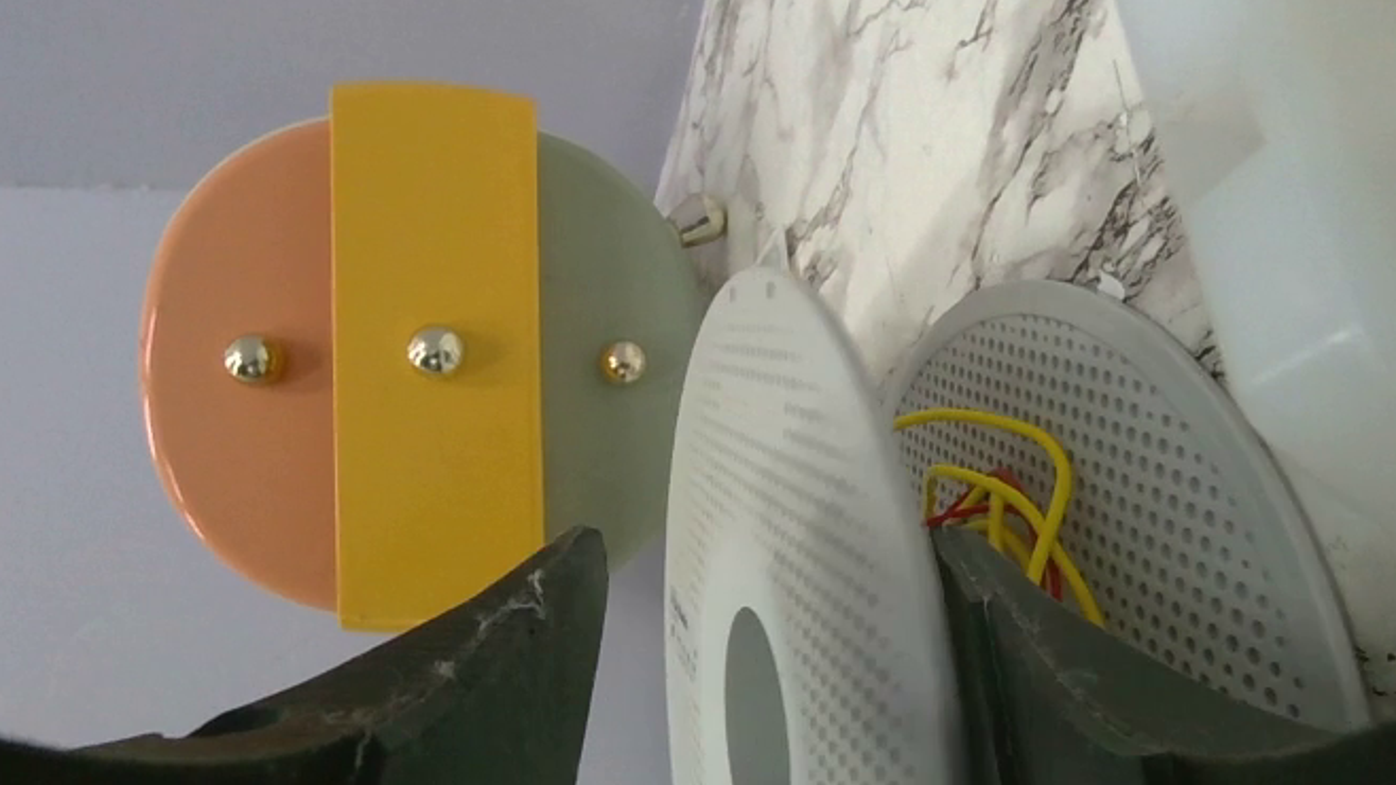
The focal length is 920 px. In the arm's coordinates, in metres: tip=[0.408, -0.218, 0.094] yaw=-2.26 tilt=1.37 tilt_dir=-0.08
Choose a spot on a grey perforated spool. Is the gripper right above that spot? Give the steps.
Grey perforated spool: pixel (1187, 537)
Spot straight below the gripper: (813, 541)
Offset right in the picture ≈ 0.011 m
Offset up in the picture ≈ 0.000 m
Picture right, in the arm's axes = (cos(yaw), sin(yaw)) = (cos(-2.26), sin(-2.26)) = (-0.636, -0.772)
Picture up, in the arm's axes = (-sin(yaw), cos(yaw)) = (0.772, -0.636)
Move = offset right × picture right + offset up × picture up = 0.011 × (-0.636, -0.772) + 0.000 × (0.772, -0.636) = (-0.007, -0.008) m
Goal = tip + move = (0.408, -0.218) + (-0.007, -0.008) = (0.401, -0.226) m
Distance to move = √((-0.007)² + (-0.008)²) = 0.011 m
Lined up (within 0.02 m)? 0.011 < 0.02, so yes
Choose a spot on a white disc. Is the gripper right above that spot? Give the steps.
White disc: pixel (817, 739)
Spot straight below the gripper: (813, 541)
Offset right in the picture ≈ -0.001 m
Offset up in the picture ≈ -0.033 m
Picture right, in the arm's axes = (cos(yaw), sin(yaw)) = (cos(-2.26), sin(-2.26)) = (-0.636, -0.772)
Picture up, in the arm's axes = (-sin(yaw), cos(yaw)) = (0.772, -0.636)
Move = offset right × picture right + offset up × picture up = -0.001 × (-0.636, -0.772) + (-0.033) × (0.772, -0.636) = (-0.025, 0.022) m
Goal = tip + move = (0.408, -0.218) + (-0.025, 0.022) = (0.383, -0.196) m
Distance to move = √((-0.025)² + 0.022²) = 0.033 m
Lined up (within 0.02 m)? 0.033 ≥ 0.02, so no
